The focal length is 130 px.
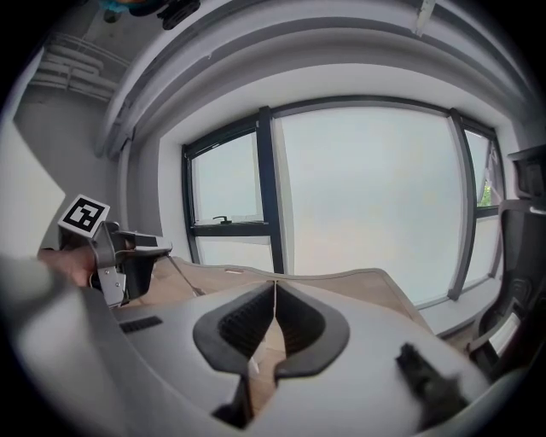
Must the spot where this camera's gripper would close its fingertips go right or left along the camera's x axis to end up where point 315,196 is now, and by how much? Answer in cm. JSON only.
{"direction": "right", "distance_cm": 28.1}

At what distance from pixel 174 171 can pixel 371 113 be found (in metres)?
1.751

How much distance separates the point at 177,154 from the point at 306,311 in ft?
5.209

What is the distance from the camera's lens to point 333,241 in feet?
2.755

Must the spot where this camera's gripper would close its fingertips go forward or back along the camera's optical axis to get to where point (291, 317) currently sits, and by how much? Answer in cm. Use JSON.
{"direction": "back", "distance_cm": 2.4}

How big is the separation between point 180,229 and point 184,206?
0.232 metres

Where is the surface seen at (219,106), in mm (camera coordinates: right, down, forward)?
(-392, -791, 704)

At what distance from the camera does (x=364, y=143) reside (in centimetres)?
69.7

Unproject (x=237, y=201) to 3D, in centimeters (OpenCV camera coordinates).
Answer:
(-31.1, -13.8, 104.3)

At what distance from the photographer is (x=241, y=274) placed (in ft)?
1.894

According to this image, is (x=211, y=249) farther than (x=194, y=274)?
Yes

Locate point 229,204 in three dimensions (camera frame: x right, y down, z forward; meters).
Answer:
(-0.396, -0.114, 1.072)

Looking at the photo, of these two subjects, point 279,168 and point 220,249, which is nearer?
point 279,168

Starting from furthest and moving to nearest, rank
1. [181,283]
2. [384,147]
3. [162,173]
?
[162,173]
[384,147]
[181,283]

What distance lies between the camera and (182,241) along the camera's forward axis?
3.577 feet

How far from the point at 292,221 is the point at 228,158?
763 millimetres

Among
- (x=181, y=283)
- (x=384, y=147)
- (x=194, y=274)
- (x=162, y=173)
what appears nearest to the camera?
(x=181, y=283)

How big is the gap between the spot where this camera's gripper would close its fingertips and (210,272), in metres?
0.642

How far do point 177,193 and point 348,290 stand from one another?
1477 mm

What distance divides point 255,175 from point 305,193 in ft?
1.343

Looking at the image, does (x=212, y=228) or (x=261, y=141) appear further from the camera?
(x=212, y=228)

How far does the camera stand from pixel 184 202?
3.708ft

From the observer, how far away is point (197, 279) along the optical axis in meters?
0.532

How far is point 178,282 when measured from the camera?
491mm

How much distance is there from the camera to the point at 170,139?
3.031ft

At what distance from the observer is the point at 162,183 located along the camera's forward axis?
0.923 meters

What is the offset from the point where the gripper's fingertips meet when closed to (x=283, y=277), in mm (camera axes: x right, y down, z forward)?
(43, 200, 405)
